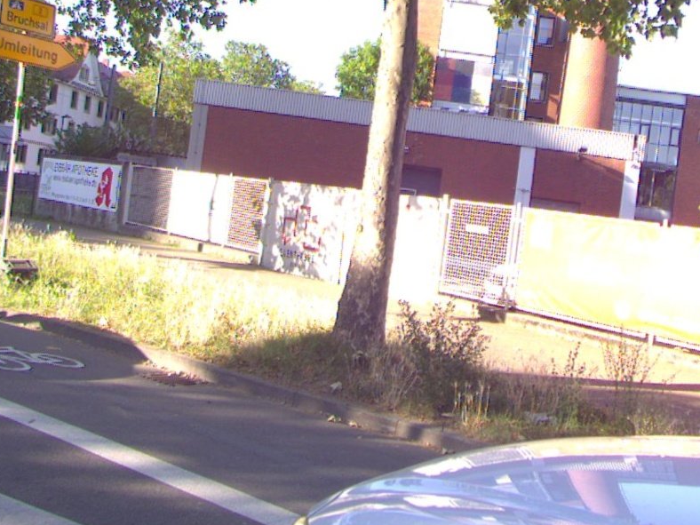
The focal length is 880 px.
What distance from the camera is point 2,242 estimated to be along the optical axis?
45.4ft

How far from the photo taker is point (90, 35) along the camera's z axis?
65.2 ft

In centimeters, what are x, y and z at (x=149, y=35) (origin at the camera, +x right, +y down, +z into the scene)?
(-428, -470, 1891)

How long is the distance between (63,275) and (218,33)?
8099 millimetres

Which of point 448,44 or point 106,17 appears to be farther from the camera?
point 448,44

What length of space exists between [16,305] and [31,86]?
52.6 metres

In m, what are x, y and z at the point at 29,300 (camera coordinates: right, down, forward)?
(-3.49, 0.39, 9.88)

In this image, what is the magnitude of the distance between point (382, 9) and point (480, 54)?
47294mm

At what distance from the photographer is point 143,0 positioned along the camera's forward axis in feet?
64.0

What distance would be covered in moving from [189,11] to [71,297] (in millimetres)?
12324

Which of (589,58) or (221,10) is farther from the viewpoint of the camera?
(589,58)

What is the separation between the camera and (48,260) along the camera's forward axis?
1305 cm

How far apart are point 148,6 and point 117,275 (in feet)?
29.9

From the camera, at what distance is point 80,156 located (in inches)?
1244

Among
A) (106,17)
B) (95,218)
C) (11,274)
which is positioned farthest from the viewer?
(95,218)

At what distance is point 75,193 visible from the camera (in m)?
26.2

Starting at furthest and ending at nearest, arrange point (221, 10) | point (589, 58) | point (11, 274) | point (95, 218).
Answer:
point (589, 58) → point (95, 218) → point (221, 10) → point (11, 274)

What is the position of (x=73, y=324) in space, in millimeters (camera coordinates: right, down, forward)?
(-2783, 597, 9092)

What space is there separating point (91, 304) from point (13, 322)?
0.99 meters

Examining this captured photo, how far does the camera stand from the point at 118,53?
19715 mm

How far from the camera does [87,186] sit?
2554 cm

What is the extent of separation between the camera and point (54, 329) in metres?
8.99

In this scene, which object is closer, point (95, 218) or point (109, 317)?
point (109, 317)
